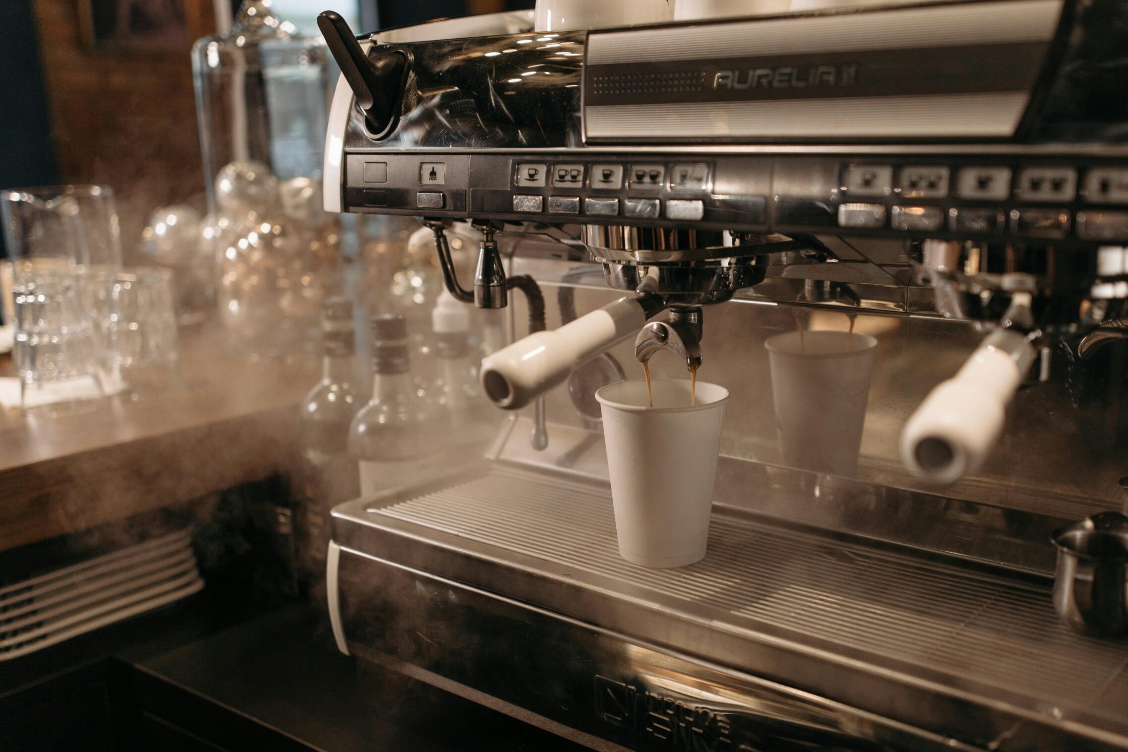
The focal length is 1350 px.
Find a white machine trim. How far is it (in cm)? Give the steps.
Position in the image: (815, 118)
Edges: (587, 122), (1021, 114)
Apparent size = √((1021 − 587)² + (122 − 114)²) = 434 px
Actual size ≈ 22.5 cm
Distance from the camera = focal length × actual size / apparent size = 1350 × 22.5 / 434 = 70.0 cm
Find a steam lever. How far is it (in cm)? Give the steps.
Position in the image: (367, 74)
Edges: (326, 12), (395, 122)
Apparent size = √((395 − 326)² + (122 − 12)²) = 130 px
Actual size ≈ 8.1 cm
Distance from the camera = focal length × actual size / apparent size = 1350 × 8.1 / 130 = 84.1 cm
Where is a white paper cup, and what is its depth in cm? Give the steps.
Position in the image: (662, 467)
Edges: (662, 380), (663, 567)
Apparent size = √((663 − 662)² + (567 − 380)²) = 187 px
Actual size ≈ 12.0 cm
Distance from the camera = focal length × actual size / apparent size = 1350 × 12.0 / 187 = 86.6 cm
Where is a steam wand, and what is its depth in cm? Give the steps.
Position in the image: (498, 300)
Edges: (442, 221), (549, 442)
Apparent size = √((549 − 442)² + (442 − 221)²) = 246 px
Actual size ≈ 16.5 cm
Distance from the camera = focal length × actual size / apparent size = 1350 × 16.5 / 246 = 90.5 cm
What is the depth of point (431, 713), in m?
0.990
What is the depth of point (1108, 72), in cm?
64.5
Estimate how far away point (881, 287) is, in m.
0.894
